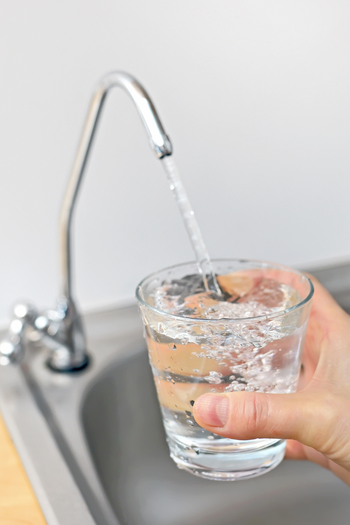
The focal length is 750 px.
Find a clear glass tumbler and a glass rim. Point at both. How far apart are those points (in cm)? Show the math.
Clear glass tumbler: at (223, 363), depth ≈ 37.0 cm
Glass rim: at (230, 319), depth ≈ 35.9 cm
Gap in the image plane ≈ 2.3 cm
Depth gap = 37.0 - 35.9 = 1.1 cm
Straight-line distance = √(gap in the image plane² + depth gap²) = √(2.3² + 1.1²) = 2.5 cm
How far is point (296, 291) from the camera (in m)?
0.42
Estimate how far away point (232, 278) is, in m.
0.46
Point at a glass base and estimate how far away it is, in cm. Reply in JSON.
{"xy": [226, 461], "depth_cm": 40.4}
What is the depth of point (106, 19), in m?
0.57
